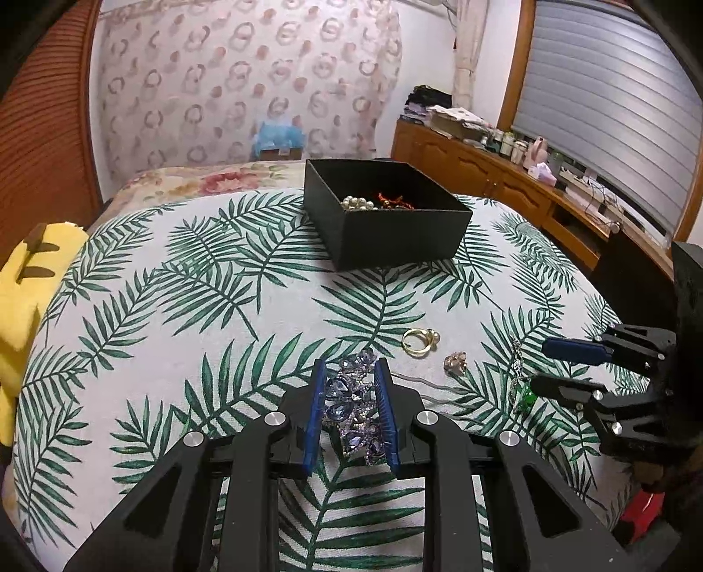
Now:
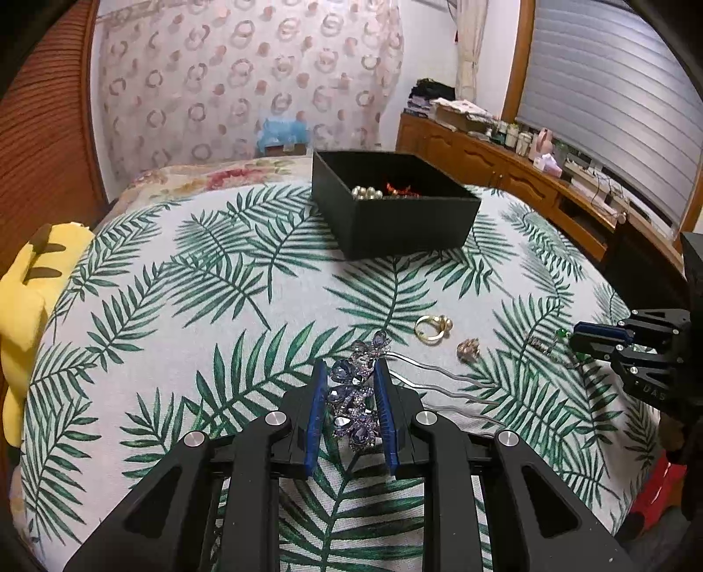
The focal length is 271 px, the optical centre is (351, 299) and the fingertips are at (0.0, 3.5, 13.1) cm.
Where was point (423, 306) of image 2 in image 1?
[411, 318]
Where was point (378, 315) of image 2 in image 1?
[365, 327]
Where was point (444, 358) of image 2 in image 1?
[430, 371]
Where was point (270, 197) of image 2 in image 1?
[262, 205]
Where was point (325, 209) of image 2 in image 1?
[316, 219]
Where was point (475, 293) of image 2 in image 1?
[464, 305]
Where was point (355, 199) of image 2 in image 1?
[345, 210]
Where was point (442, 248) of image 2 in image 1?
[432, 259]
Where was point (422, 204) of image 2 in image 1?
[413, 215]
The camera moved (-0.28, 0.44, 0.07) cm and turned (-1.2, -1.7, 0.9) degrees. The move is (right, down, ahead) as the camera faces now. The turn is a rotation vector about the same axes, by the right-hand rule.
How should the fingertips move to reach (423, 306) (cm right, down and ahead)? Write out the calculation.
In image 1: (411, 318)
Lens distortion: small
Corrected for the turn = (411, 318) rotated by (1.2, 1.7, -0.9) degrees = (420, 311)
Shift in y = 311 - 306 = 5 px, too small to triangulate
Depth ≈ 19.4 cm
Right of the camera = (x - centre x) · depth / focal length = (423 - 351) · 19.4 / 271 = 5.2 cm
Down from the camera = (y - centre y) · depth / focal length = (306 - 299) · 19.4 / 271 = 0.5 cm
From the fingertips = (right, down, depth) - fingertips = (5.2, 0.5, 19.4) - (0.0, 3.5, 13.1) = (5.2, -3.0, 6.3) cm
Between the fingers? no
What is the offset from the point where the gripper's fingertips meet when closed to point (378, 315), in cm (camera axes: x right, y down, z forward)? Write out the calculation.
In image 1: (365, 327)
Lens distortion: small
Corrected for the turn = (365, 327) rotated by (1.2, 1.7, -0.9) degrees = (373, 321)
Shift in y = 321 - 315 = 6 px, too small to triangulate
Depth ≈ 18.3 cm
Right of the camera = (x - centre x) · depth / focal length = (378 - 351) · 18.3 / 271 = 1.8 cm
Down from the camera = (y - centre y) · depth / focal length = (315 - 299) · 18.3 / 271 = 1.1 cm
From the fingertips = (right, down, depth) - fingertips = (1.8, 1.1, 18.3) - (0.0, 3.5, 13.1) = (1.8, -2.4, 5.2) cm
Between the fingers? no
